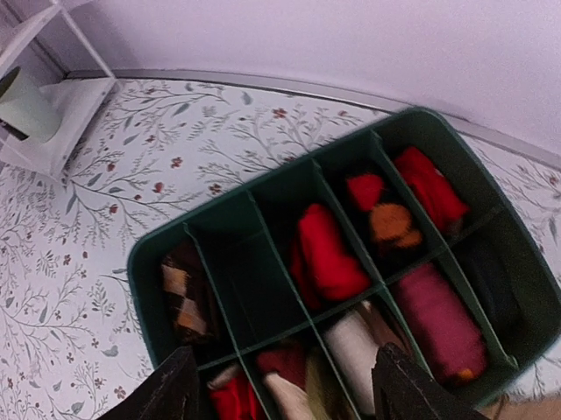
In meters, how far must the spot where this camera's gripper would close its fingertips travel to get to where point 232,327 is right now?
0.13

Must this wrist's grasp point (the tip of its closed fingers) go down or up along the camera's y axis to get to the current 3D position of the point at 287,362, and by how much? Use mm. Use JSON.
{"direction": "down", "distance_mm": 58}

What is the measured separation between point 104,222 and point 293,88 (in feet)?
1.03

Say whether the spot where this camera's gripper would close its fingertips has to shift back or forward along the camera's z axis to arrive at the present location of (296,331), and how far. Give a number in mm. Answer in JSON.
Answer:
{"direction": "forward", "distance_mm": 108}

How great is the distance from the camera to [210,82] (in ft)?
1.39

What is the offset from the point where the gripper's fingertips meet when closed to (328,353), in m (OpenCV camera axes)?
(0.031, 0.050, 0.097)

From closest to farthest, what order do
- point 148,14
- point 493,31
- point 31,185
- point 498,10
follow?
1. point 498,10
2. point 493,31
3. point 148,14
4. point 31,185

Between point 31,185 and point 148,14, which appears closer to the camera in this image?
point 148,14

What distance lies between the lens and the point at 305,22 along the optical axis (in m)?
0.31

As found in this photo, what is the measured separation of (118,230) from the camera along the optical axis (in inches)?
13.48

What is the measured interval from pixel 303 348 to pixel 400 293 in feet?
0.28

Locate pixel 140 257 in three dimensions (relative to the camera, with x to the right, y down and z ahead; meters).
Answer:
(-0.121, 0.043, 0.235)

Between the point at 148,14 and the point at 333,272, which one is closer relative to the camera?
the point at 333,272

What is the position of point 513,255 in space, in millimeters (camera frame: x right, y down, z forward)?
(195, 40, 197)

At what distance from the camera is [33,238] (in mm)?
369

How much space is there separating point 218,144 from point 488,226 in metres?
0.31

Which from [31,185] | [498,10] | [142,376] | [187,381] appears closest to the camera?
[187,381]

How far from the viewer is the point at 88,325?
0.30m

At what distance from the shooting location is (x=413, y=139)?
0.870 feet

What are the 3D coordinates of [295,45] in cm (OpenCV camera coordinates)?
(1.8, -21.2, 34.9)

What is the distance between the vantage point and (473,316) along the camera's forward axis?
192 mm

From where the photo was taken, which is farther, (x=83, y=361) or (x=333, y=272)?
(x=83, y=361)

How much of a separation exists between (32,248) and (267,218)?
15.84 inches

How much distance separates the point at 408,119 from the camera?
9.64 inches

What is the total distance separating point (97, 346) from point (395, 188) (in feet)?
1.22

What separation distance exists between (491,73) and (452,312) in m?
0.27

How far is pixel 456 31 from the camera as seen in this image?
0.782ft
